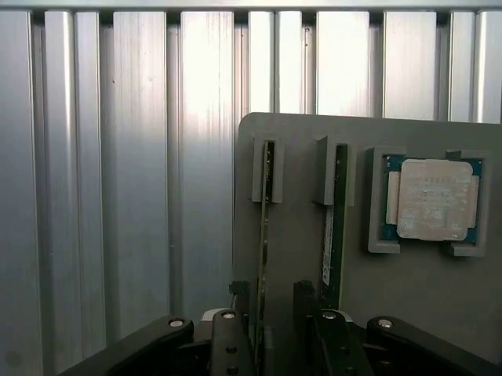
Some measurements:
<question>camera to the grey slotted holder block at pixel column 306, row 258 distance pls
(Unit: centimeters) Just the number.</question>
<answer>17.8</answer>
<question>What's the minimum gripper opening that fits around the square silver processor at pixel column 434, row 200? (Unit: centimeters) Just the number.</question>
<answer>4.3</answer>
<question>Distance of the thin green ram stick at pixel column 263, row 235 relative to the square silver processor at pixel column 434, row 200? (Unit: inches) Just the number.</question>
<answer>3.7</answer>
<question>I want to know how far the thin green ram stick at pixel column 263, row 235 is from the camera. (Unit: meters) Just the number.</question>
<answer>0.168</answer>
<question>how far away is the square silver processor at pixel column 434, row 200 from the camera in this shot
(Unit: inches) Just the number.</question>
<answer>6.4</answer>
